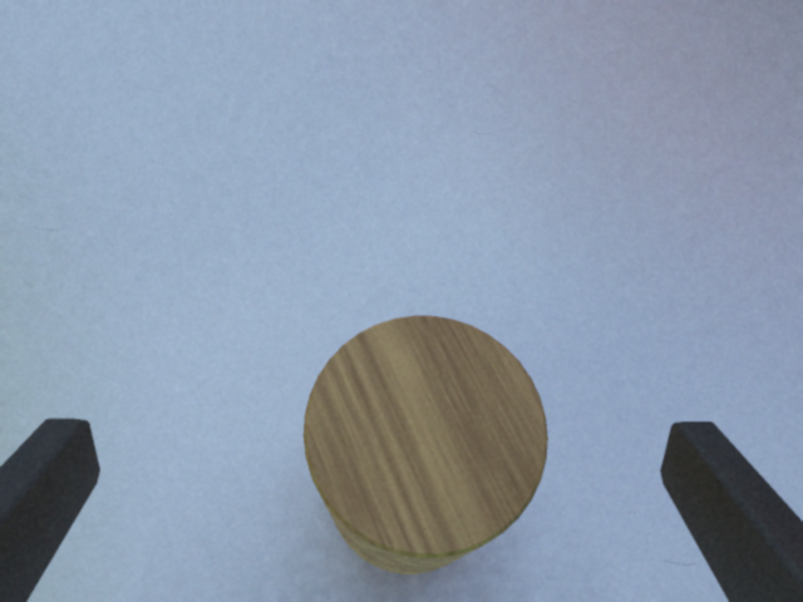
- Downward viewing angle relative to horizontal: 64 degrees
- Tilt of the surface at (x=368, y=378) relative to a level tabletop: 0 degrees
